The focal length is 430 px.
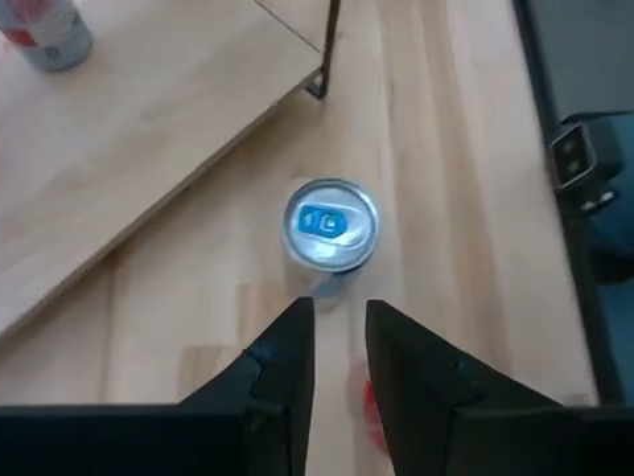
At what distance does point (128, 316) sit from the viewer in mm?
332

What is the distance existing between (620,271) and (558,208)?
372 mm

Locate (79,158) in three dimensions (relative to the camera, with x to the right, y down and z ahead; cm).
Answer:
(-18.2, -6.1, 32.1)

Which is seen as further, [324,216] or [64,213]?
[64,213]

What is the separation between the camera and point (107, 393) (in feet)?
1.029

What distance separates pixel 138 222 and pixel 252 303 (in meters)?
0.107

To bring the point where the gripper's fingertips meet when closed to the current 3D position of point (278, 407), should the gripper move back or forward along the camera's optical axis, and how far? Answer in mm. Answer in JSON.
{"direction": "back", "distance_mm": 54}

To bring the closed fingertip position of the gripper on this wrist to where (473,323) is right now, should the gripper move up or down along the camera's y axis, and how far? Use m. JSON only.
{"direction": "down", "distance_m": 0.048}

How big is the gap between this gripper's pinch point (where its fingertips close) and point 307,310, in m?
0.013

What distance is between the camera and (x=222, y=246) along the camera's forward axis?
1.158 ft

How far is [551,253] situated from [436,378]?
0.349m

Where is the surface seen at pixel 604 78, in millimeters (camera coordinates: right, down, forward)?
(948, -526, 1438)

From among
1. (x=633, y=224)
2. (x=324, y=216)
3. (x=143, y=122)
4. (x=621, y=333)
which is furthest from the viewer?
(x=633, y=224)

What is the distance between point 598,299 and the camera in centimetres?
35.4

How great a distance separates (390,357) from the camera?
82mm

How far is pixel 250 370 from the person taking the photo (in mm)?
67

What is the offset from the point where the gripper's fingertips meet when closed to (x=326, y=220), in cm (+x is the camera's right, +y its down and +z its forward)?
(-0.1, -2.9, 11.3)

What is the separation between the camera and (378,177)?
379 mm

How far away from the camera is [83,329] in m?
0.327

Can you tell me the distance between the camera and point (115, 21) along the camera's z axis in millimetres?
362

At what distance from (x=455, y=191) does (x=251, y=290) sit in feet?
0.640

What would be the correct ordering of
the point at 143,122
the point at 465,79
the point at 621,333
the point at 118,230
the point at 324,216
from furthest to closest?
1. the point at 621,333
2. the point at 465,79
3. the point at 143,122
4. the point at 118,230
5. the point at 324,216

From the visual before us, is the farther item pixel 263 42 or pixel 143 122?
pixel 263 42

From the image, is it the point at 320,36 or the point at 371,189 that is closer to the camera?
the point at 371,189

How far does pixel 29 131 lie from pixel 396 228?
1.000 ft

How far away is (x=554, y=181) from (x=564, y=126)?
58mm

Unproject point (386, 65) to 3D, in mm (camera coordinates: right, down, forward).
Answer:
(67, -166, 416)
